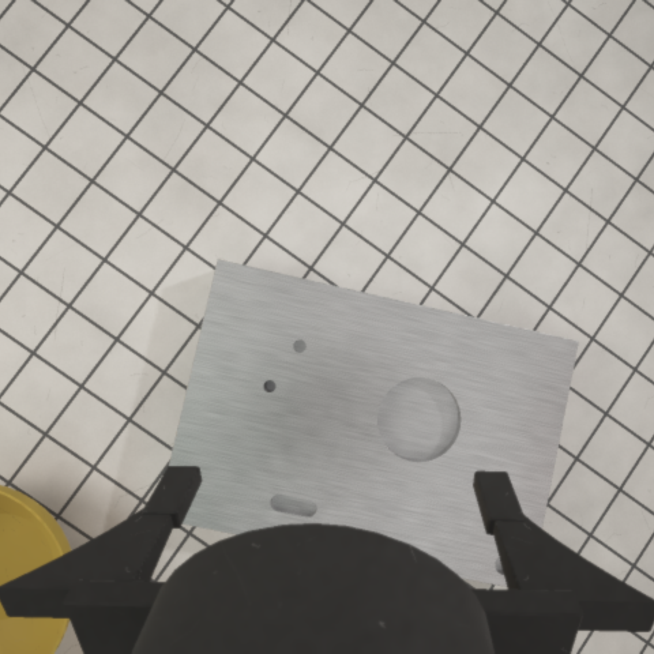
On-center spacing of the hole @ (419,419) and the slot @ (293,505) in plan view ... 0.09 metres
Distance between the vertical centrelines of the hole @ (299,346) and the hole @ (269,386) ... 0.03 metres
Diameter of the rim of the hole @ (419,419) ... 0.05 metres
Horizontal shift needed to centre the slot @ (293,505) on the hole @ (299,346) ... 0.09 metres
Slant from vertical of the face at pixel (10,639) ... 51 deg
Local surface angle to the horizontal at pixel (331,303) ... 0 deg
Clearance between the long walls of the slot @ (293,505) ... 0.01 metres
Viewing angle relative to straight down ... 2 deg
